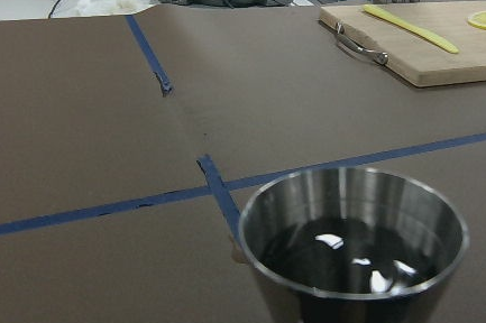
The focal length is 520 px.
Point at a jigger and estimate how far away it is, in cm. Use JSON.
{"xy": [352, 249], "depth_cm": 20.3}
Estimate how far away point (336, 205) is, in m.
0.207
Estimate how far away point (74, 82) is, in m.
0.473
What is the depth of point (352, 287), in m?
0.196
